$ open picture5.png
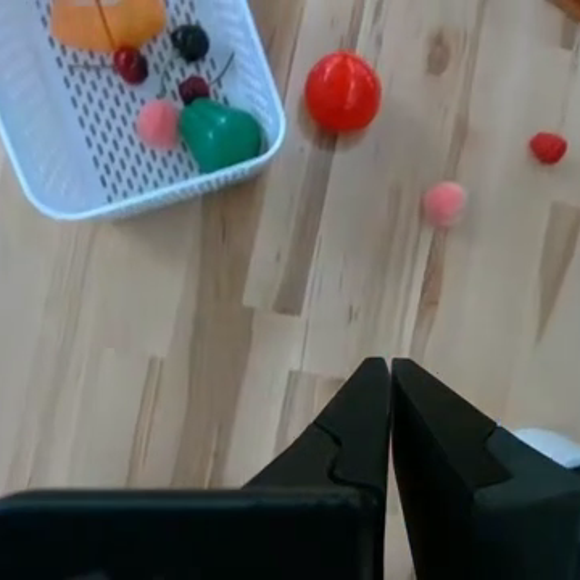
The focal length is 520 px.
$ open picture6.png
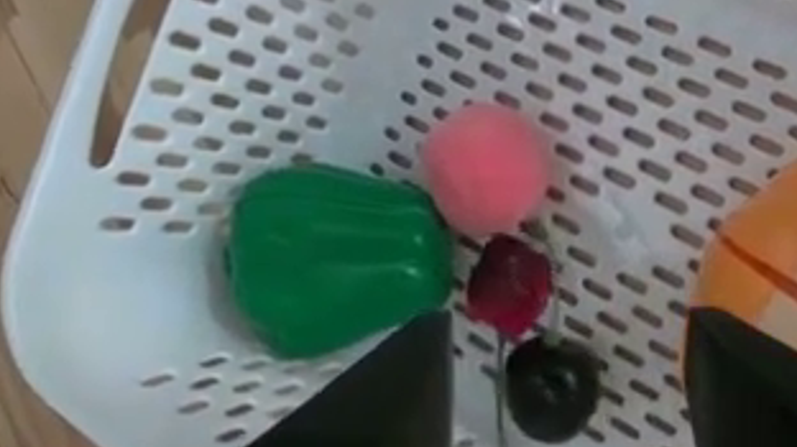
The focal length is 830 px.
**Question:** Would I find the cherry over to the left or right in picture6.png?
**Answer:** right

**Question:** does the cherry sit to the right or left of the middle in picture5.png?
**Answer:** left

